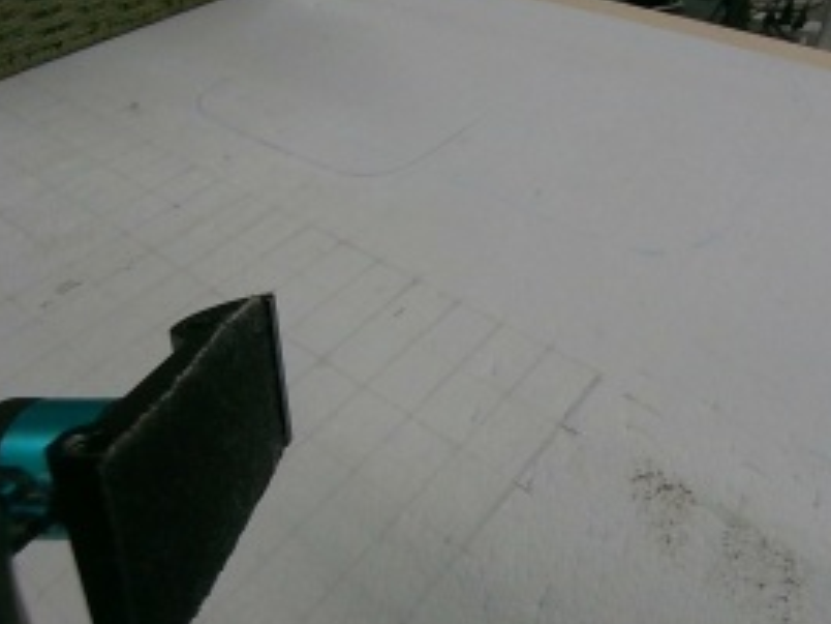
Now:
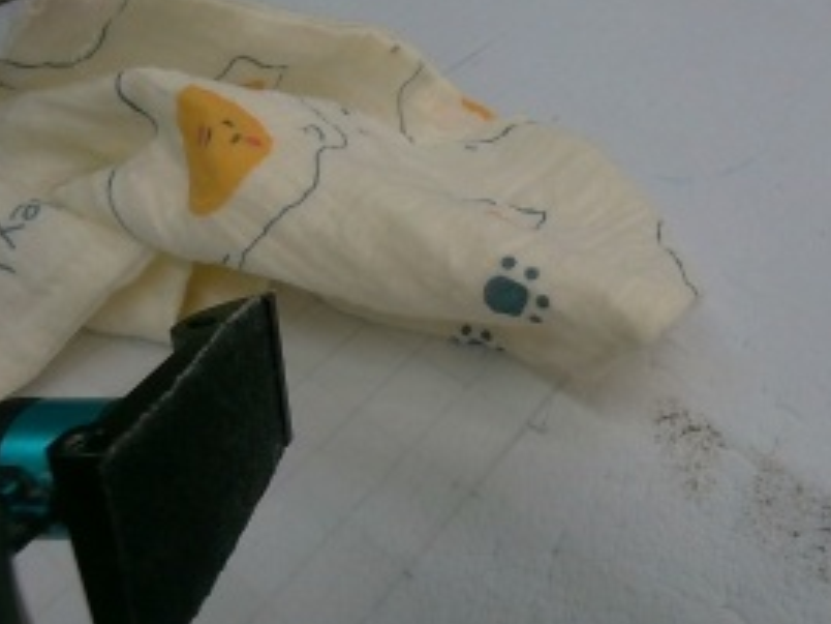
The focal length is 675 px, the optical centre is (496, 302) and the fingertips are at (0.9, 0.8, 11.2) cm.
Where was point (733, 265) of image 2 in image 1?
[702, 333]
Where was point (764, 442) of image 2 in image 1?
[731, 499]
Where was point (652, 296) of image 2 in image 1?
[628, 362]
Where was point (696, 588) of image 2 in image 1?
out of view
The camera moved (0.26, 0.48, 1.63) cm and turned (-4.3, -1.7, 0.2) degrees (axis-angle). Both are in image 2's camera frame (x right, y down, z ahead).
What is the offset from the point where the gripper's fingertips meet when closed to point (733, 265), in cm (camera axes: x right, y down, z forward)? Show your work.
In image 1: (702, 333)
Lens distortion: small
With the camera's turn undone = (702, 333) rotated by (4.3, 1.7, -0.2) degrees = (724, 282)
Disparity in y = 282 - 265 = 17 px
Pixels from centre = 282 - 302 = -20 px
Depth = (focal length * move down - pixels from centre * move ahead) / disparity = (675 * 0.48 - (-20) * 1.63) / 17 = (324 - (-32.6)) / 17 = 356.6 / 17 = 21.0 cm
Right of the camera = (x - centre x) * depth / focal length = (733 - 496) * 21.0 / 675 = 7.4 cm
Down from the camera = (y - centre y) * depth / focal length = (265 - 302) * 21.0 / 675 = -1.2 cm
From the fingertips = (right, down, depth) - fingertips = (7.4, -1.2, 21.0) - (0.9, 0.8, 11.2) = (6.5, -2.0, 9.8) cm
Would closing now pinch that exact spot? no
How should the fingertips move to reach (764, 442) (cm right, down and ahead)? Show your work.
In image 1: (731, 499)
Lens distortion: small
With the camera's turn undone = (731, 499) rotated by (4.3, 1.7, -0.2) degrees = (750, 446)
Disparity in x = 750 - 764 = -14 px
Pixels from centre = 750 - 496 = 254 px
Depth = (focal length * move right - pixels from centre * move ahead) / disparity = (675 * 0.26 - 254 * 1.63) / (-14) = (175.5 - 414.02) / (-14) = -238.52 / (-14) = 17.0 cm
Right of the camera = (x - centre x) * depth / focal length = (764 - 496) * 17.0 / 675 = 6.7 cm
Down from the camera = (y - centre y) * depth / focal length = (442 - 302) * 17.0 / 675 = 3.5 cm
From the fingertips = (right, down, depth) - fingertips = (6.7, 3.5, 17.0) - (0.9, 0.8, 11.2) = (5.8, 2.7, 5.8) cm
Would closing now pinch that exact spot? no
